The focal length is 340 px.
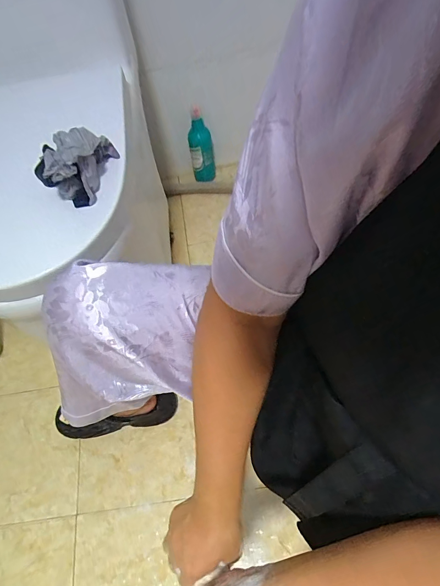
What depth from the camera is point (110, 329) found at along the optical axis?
334 millimetres

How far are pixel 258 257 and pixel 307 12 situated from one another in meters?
0.127

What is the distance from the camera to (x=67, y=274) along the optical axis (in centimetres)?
35.3

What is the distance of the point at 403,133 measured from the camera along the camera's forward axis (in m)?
0.166

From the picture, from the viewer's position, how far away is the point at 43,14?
841mm

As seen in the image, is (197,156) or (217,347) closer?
(217,347)

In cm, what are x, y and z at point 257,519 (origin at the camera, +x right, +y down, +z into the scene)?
(7.7, 46.4, 62.1)

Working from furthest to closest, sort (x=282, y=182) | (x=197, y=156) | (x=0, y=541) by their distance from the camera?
(x=197, y=156) → (x=0, y=541) → (x=282, y=182)

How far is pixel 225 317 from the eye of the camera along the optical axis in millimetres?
308

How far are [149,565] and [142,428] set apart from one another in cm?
28.0

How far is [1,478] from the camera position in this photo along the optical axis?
701 millimetres

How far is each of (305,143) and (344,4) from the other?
0.167 feet

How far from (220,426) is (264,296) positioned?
14.3 centimetres

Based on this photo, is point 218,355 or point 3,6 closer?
point 218,355

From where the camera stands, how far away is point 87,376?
14.58 inches

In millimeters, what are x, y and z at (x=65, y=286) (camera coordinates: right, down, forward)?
(-154, -2, 343)

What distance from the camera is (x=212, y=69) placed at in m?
1.062

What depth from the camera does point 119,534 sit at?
2.002 ft

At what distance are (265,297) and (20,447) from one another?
2.570 feet

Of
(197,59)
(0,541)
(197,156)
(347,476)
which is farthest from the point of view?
(197,156)

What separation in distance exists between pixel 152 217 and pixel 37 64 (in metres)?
0.452

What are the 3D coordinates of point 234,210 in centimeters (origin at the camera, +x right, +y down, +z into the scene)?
(0.9, -5.6, 26.7)

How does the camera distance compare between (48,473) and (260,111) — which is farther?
(48,473)
